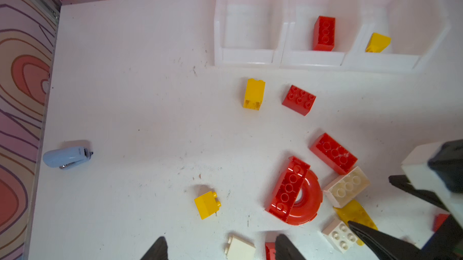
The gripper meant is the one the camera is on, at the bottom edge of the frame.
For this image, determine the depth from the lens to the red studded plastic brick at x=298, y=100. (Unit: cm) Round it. The depth is 31 cm.
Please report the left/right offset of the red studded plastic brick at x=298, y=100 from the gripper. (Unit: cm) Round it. For the red studded plastic brick at x=298, y=100: 14 cm to the right.
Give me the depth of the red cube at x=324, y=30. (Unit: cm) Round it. I'd say 33 cm.
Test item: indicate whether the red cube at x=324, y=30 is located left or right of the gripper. Going by the photo, right.
